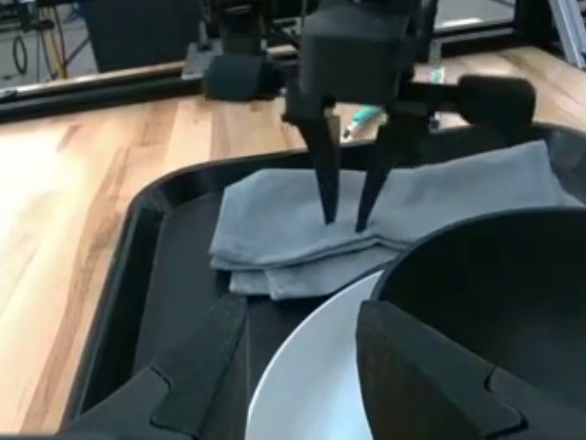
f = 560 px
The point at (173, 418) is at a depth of 6 cm.
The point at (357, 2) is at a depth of 30 cm.
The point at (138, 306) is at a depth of 36 cm.
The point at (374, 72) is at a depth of 29 cm.
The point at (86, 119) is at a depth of 71 cm.
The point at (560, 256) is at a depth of 25 cm.
